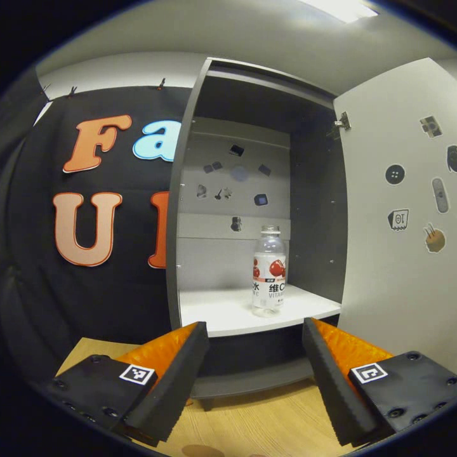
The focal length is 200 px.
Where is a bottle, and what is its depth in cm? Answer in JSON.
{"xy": [270, 251], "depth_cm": 38.4}
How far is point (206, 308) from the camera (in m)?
0.395
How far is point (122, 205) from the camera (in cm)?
62.0
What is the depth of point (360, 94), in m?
0.331
